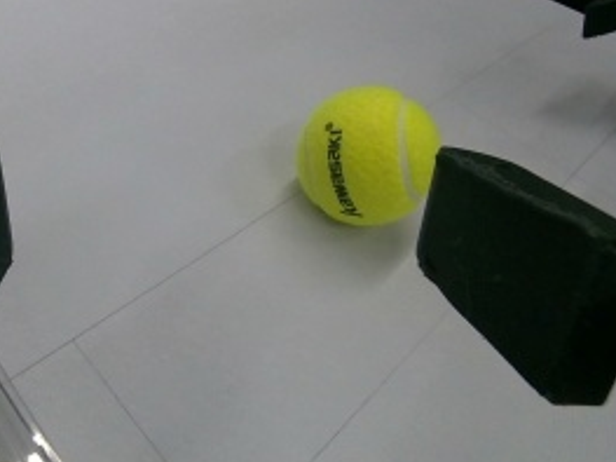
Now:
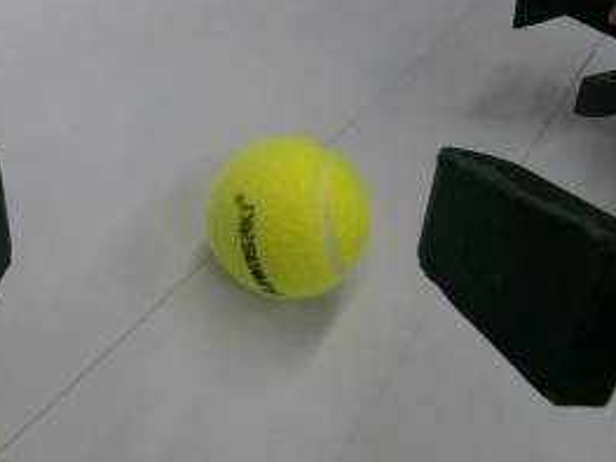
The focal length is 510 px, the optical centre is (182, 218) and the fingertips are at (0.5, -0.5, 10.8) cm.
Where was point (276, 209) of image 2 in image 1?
[361, 131]
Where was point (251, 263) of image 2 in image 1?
[336, 181]
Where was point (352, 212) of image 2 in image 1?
[426, 140]
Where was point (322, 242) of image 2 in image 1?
[399, 162]
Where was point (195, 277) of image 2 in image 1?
[282, 209]
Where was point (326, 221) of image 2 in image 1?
[404, 145]
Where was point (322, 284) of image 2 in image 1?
[396, 205]
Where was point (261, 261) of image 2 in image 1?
[345, 177]
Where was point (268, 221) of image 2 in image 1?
[353, 141]
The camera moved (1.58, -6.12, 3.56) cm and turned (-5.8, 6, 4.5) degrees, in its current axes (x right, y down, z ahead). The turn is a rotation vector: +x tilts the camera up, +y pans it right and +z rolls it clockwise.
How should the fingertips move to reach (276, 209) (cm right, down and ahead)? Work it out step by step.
Same point in image 1: (361, 131)
Lens distortion: small
With the camera's turn undone = (361, 131) rotated by (5.8, -6, -4.5) degrees = (297, 68)
Shift in y = 68 - 209 = -141 px
Pixels from centre = 68 - 218 = -150 px
Depth = (focal length × move down - pixels from centre × move ahead) / shift = (510 × (-6.12) - (-150) × 3.56) / (-141) = (-3121.2 - (-534)) / (-141) = -2587.2 / (-141) = 18.3 cm
Right of the camera = (x - centre x) × depth / focal length = (276 - 182) × 18.3 / 510 = 3.4 cm
Down from the camera = (y - centre y) × depth / focal length = (209 - 218) × 18.3 / 510 = -0.3 cm
Offset = (right, down, depth) - fingertips = (3.4, -0.3, 18.3) - (0.5, -0.5, 10.8) = (2.9, 0.2, 7.5) cm
Would the fingertips close on that exact spot? no
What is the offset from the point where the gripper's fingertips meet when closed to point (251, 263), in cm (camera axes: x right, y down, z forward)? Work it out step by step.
Same point in image 1: (336, 181)
Lens distortion: small
With the camera's turn undone = (336, 181) rotated by (5.8, -6, -4.5) degrees = (276, 120)
Shift in y = 120 - 263 = -143 px
Pixels from centre = 120 - 218 = -98 px
Depth = (focal length × move down - pixels from centre × move ahead) / shift = (510 × (-6.12) - (-98) × 3.56) / (-143) = (-3121.2 - (-348.88)) / (-143) = -2772.32 / (-143) = 19.4 cm
Right of the camera = (x - centre x) × depth / focal length = (251 - 182) × 19.4 / 510 = 2.6 cm
Down from the camera = (y - centre y) × depth / focal length = (263 - 218) × 19.4 / 510 = 1.7 cm
Offset = (right, down, depth) - fingertips = (2.6, 1.7, 19.4) - (0.5, -0.5, 10.8) = (2.1, 2.2, 8.6) cm
Would the fingertips close on that exact spot? no
